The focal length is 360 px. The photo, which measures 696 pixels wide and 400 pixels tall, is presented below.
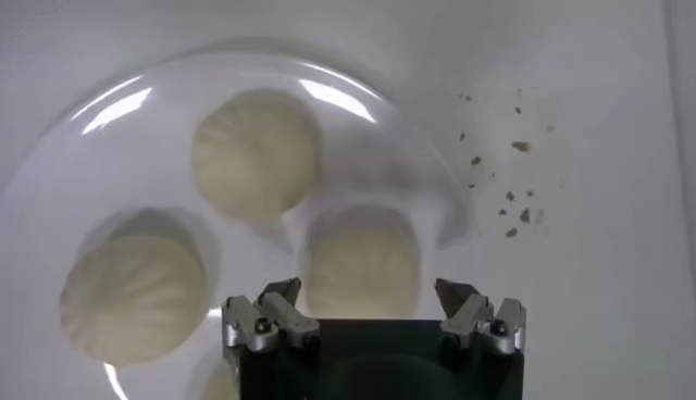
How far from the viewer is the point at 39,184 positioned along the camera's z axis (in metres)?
0.224

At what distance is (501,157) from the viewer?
0.960ft

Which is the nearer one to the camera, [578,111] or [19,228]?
[19,228]

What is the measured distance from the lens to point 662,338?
0.305 metres

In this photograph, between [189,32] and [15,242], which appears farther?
[189,32]

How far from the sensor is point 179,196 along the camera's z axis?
0.250 meters

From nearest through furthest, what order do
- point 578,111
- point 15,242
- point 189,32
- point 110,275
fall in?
point 110,275, point 15,242, point 189,32, point 578,111

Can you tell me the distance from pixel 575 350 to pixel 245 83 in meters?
0.331

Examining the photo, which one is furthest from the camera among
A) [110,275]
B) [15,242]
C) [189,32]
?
[189,32]

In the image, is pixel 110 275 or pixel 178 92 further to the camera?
pixel 178 92

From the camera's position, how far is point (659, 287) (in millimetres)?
307

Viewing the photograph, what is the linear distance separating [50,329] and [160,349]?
0.085 m

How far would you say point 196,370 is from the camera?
0.249m

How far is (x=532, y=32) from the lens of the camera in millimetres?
302

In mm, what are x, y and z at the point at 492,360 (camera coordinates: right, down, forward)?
(57, 64, 146)

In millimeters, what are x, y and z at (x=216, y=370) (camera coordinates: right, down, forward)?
(-95, 116, 251)

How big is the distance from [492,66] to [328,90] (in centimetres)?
14.2

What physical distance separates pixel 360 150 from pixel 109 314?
0.185 m

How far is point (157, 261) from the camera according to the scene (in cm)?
21.5

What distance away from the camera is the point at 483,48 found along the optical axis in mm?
295

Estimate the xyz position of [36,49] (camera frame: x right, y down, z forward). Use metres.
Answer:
(-0.216, -0.106, 0.245)

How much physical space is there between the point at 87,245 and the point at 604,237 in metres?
0.394

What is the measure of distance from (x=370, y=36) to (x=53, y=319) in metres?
0.297
